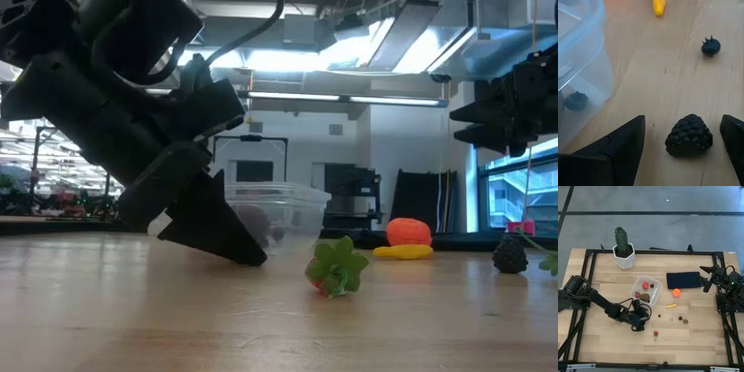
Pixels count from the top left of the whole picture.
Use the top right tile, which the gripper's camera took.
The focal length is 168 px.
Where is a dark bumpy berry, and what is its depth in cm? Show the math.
Position in the image: (689, 135)
Edges: (668, 152), (706, 126)
Size in pixels = √((706 − 668)² + (152 − 126)²) = 46 px
True size ≈ 2.8 cm
Depth = focal length × true size / size in pixels = 168 × 2.8 / 46 = 10.2 cm
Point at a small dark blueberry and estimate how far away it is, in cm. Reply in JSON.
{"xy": [710, 46], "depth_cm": 13.3}
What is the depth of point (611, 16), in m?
0.188
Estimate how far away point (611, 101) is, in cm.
13.2
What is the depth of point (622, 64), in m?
0.150
